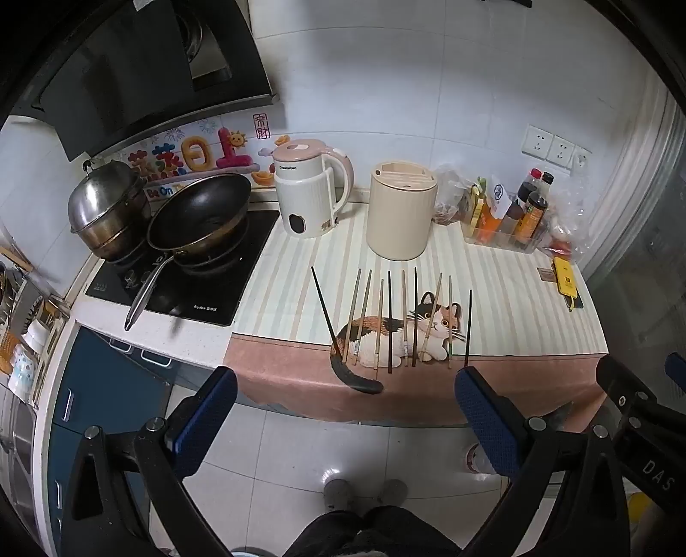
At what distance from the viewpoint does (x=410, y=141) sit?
605mm

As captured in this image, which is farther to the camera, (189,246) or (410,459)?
(410,459)

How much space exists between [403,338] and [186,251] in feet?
1.663

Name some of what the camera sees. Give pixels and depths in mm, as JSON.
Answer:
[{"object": "cat-print mat", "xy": [492, 300], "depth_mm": 559}, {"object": "wok", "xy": [201, 214], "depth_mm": 671}, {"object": "cream holder", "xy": [401, 216], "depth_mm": 524}]

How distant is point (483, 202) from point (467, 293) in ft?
0.900

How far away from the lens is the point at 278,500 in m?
0.882

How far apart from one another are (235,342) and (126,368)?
2.680ft

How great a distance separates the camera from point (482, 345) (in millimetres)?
495

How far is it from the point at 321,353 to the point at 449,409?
0.963 feet

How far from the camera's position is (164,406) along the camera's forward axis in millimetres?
1082

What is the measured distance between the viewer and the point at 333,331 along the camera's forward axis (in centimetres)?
52.9

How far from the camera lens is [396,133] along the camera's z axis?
59.1 centimetres

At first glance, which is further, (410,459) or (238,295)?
(410,459)

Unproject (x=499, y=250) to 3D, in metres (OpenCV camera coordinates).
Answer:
(0.441, -0.117, 0.657)

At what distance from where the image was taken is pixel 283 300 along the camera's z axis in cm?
57.5

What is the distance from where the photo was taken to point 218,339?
0.518 meters

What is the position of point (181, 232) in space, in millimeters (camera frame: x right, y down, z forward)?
(-473, -166, 634)

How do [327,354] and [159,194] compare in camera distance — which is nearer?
[327,354]
